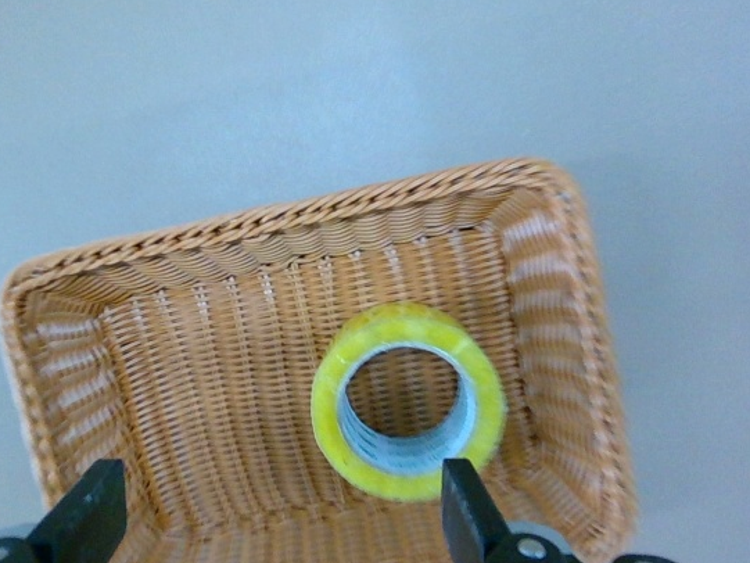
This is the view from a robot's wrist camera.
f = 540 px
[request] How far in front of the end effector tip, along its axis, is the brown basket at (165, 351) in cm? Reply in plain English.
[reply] Close to 20.3cm.
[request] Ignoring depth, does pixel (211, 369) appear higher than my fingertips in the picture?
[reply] Yes.
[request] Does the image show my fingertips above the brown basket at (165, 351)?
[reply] No.
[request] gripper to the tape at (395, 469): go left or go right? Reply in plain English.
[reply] Looks like right.
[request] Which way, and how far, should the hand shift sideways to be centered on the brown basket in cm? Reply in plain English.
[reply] It comes to 9.5cm left.
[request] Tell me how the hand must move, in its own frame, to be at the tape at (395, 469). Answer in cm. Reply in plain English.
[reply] It's 5.2cm right, 6.0cm down and 12.7cm forward.
